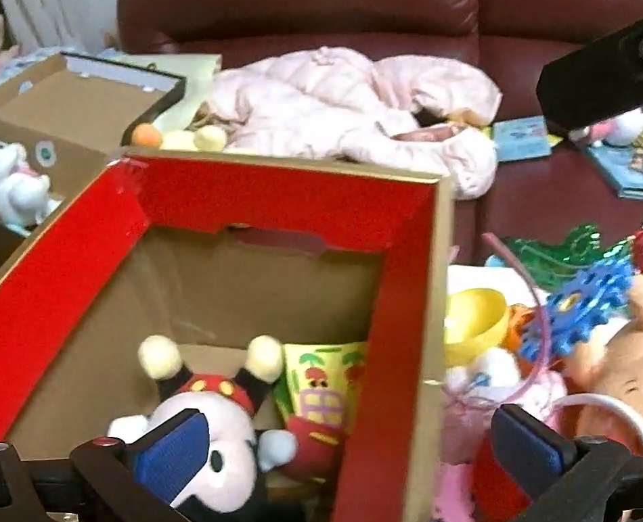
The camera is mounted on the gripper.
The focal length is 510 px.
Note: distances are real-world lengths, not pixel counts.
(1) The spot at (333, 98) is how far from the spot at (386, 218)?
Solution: ~622 millimetres.
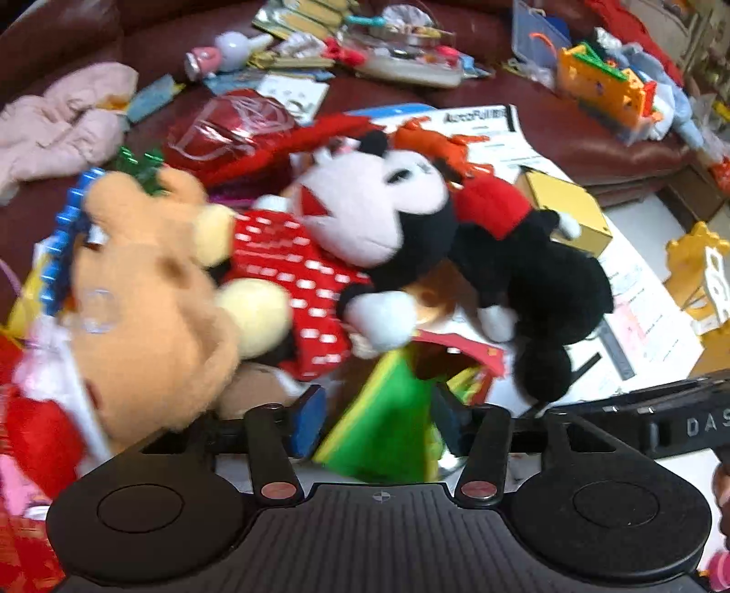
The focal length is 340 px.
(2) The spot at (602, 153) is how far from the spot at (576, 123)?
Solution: ~115 millimetres.
